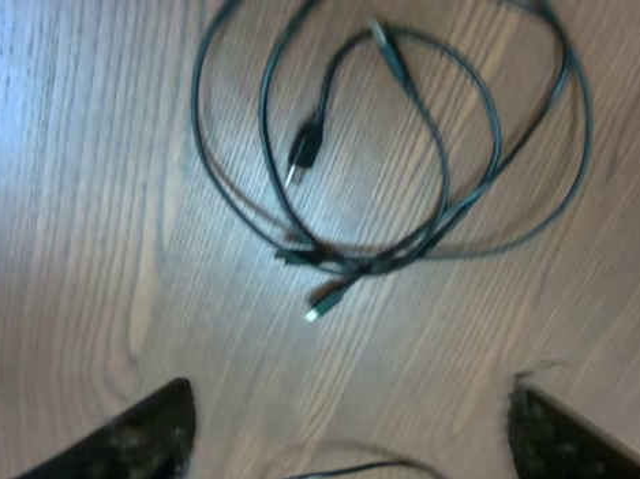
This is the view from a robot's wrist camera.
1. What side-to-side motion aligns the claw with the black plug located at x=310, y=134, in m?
0.029 meters left.
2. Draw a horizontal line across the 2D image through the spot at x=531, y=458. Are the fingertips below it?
No.
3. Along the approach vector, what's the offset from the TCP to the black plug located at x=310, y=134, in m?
0.215 meters.
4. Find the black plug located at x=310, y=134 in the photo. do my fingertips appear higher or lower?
Lower.
